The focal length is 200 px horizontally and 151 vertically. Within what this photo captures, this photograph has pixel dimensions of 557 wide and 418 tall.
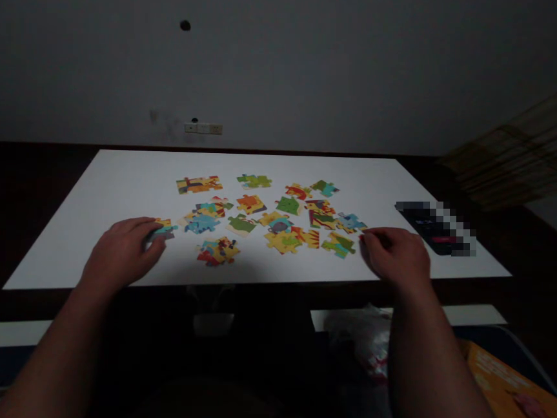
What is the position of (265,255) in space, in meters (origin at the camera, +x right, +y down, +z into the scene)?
(-0.028, 0.114, 0.382)

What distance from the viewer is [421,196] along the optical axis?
0.622 m

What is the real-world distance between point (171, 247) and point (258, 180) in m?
0.284

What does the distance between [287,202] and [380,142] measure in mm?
1528

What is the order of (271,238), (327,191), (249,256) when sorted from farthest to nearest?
(327,191), (271,238), (249,256)

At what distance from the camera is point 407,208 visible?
56.4 centimetres

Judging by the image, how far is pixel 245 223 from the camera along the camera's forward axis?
41.4 cm

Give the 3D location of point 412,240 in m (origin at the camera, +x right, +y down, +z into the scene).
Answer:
(0.230, 0.074, 0.433)

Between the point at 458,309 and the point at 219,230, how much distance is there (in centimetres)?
68.9

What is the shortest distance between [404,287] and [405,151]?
1.670m

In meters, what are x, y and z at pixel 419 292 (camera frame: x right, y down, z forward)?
(0.206, 0.168, 0.378)

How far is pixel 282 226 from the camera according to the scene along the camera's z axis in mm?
432

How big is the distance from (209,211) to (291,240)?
7.21 inches

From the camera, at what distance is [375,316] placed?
61.6 centimetres

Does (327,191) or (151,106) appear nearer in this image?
(327,191)

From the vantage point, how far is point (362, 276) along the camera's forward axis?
1.375 feet

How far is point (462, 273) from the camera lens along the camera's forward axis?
486mm

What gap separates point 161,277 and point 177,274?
0.087 feet

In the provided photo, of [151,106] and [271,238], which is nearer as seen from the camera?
[271,238]

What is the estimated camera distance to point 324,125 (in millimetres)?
1524

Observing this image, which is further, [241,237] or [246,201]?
[246,201]

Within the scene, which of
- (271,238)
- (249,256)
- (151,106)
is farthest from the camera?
(151,106)

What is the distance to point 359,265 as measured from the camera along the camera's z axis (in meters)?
0.430
